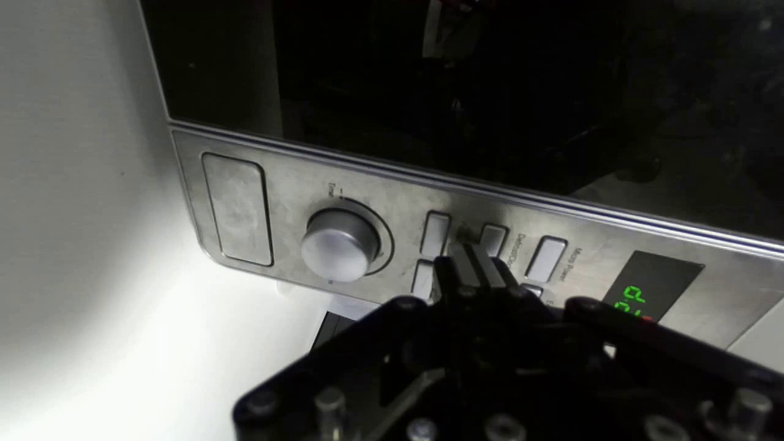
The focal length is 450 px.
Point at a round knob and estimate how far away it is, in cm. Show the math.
Pixel: (341, 236)
Endpoints: (306, 232), (373, 259)
Size in pixels = sqrt((373 - 306)**2 + (259 - 232)**2) = 72 px
Actual size ~ 2.9 cm
Distance from the camera = focal length * actual size / size in pixels = 450 * 2.9 / 72 = 18.1 cm
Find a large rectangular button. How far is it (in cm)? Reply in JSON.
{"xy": [235, 176], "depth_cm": 18.5}
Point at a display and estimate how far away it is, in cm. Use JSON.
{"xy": [654, 279], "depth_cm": 16.7}
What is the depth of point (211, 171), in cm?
18.6
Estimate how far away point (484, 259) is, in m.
0.155
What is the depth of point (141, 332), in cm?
21.5
